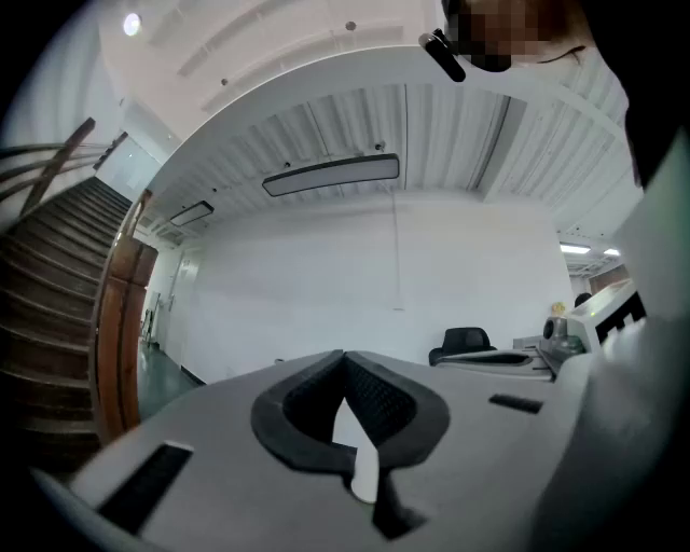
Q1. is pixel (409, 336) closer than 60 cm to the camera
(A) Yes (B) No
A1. B

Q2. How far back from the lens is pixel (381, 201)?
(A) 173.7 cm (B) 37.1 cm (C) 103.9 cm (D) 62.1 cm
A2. A

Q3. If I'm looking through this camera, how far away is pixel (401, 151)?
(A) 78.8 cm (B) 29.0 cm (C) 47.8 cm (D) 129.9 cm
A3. D

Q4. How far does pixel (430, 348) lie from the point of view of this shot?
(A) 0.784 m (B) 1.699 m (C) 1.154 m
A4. C

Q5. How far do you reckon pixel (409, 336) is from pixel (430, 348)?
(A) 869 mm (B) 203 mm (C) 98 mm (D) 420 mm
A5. B

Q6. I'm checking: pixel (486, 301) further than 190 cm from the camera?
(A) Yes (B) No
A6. B

